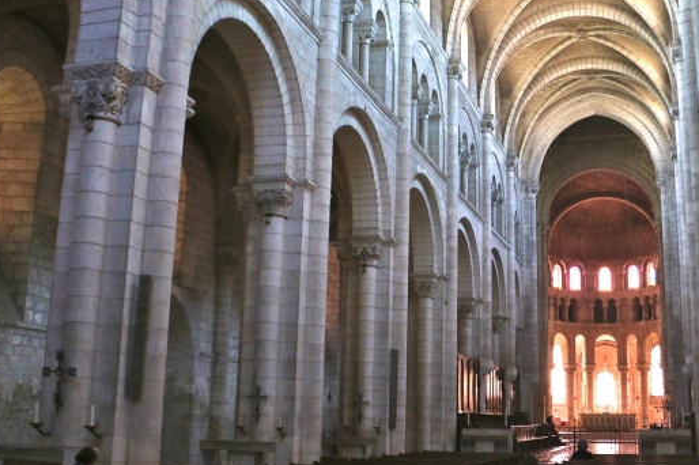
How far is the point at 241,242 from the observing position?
26397 millimetres

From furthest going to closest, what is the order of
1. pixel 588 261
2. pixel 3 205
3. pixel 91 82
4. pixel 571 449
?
pixel 588 261
pixel 571 449
pixel 3 205
pixel 91 82

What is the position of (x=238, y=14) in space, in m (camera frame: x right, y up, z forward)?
(-1.96, 3.87, 16.10)

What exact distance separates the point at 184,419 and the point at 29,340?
6829mm

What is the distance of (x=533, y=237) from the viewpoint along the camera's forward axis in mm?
48897

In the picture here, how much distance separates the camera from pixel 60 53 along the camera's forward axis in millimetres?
20212

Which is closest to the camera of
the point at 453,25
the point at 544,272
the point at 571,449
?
the point at 453,25

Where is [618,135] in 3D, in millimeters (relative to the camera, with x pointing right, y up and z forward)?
(15847, 5727, 52873)

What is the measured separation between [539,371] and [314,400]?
31.1 meters

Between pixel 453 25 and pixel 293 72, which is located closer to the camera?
pixel 293 72

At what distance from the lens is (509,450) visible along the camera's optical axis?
94.7 feet

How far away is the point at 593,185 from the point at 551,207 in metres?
3.64

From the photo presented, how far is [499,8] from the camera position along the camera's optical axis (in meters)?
36.7

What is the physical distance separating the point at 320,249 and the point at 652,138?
107 ft

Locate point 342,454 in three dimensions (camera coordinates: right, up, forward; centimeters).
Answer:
(-16, -508, 2110)

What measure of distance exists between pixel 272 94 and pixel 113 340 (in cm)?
705

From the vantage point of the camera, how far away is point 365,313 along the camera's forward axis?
73.4 feet

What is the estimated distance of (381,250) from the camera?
23.1m

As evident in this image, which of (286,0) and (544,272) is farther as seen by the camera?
(544,272)

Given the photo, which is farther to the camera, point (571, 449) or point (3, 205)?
point (571, 449)

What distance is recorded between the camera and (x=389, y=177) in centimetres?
2394

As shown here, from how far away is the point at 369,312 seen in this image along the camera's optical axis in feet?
73.4

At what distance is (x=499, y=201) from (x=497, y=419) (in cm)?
1126
